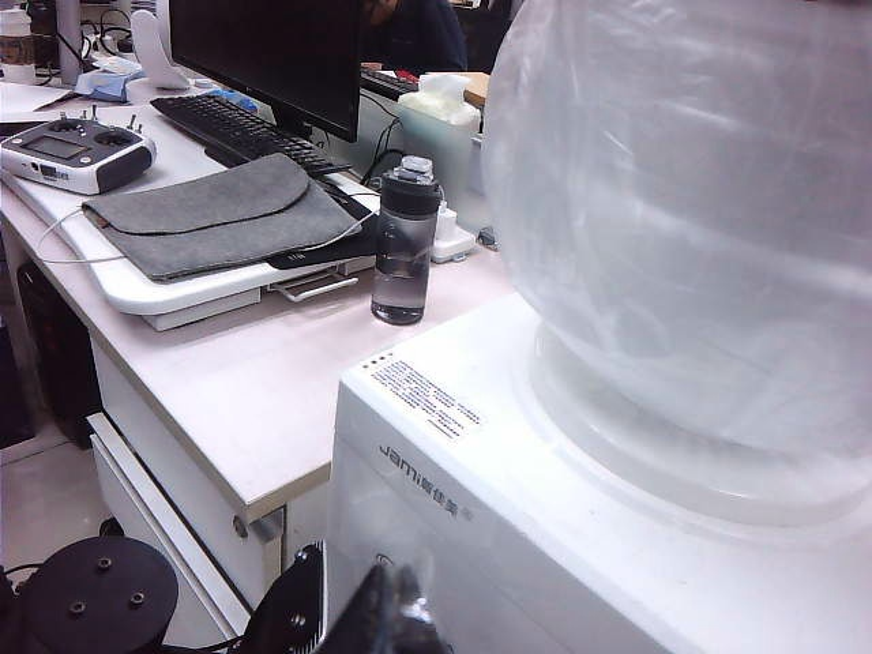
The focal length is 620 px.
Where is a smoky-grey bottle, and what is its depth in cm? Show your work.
Location: (410, 190)
Edges: (398, 324), (415, 157)
Size in the image = √((415 - 398)² + (324 - 157)²) = 168 px
Physical size ≈ 20.8 cm
Distance from the camera = focal length · physical size / size in the image = 620 · 20.8 / 168 = 76.8 cm
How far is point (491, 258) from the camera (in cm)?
101.7
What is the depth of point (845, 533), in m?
0.296
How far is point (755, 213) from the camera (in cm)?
20.0
